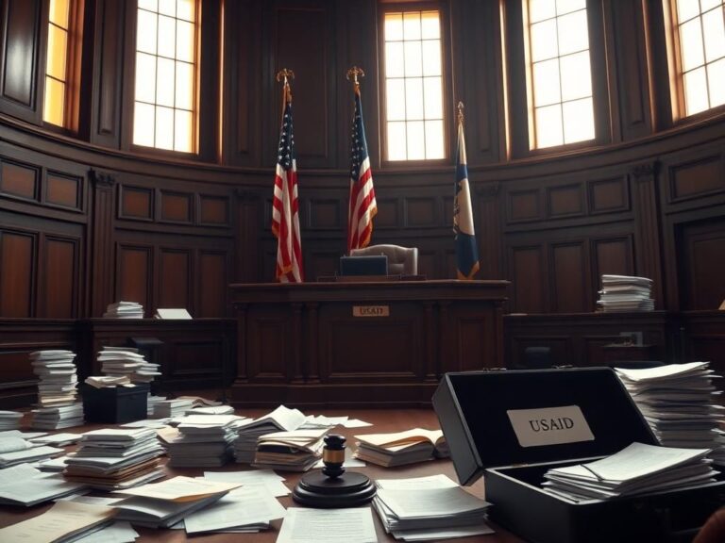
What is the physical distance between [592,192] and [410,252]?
2.58 meters

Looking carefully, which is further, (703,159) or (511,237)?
(511,237)

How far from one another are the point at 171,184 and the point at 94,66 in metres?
1.51

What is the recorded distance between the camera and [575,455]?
1.68 meters

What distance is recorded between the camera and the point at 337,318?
465 cm

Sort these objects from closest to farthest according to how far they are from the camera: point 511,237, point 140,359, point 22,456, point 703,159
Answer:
point 22,456, point 140,359, point 703,159, point 511,237

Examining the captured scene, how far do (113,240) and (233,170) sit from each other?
5.56 ft

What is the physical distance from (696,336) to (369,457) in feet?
14.9

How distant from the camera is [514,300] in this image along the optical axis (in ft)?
23.3

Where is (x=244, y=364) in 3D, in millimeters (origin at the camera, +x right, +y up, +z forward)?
(-960, -759, 4652)

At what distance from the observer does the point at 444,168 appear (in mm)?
7434

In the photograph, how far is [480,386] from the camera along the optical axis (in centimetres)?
177

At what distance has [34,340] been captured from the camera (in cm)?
547

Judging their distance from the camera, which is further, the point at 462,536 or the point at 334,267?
the point at 334,267

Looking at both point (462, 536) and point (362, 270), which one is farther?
point (362, 270)

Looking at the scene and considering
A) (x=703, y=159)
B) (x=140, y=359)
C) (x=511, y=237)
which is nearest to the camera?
(x=140, y=359)

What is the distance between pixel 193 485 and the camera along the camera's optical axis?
1873 millimetres

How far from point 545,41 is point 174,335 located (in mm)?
5902

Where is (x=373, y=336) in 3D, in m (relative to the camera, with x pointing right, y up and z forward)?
(0.09, -0.53, 4.64)

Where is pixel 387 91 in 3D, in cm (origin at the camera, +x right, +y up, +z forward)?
(34, 246, 778)

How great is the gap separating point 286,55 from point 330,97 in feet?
2.67

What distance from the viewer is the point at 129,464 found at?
2123mm

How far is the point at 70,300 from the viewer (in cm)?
602
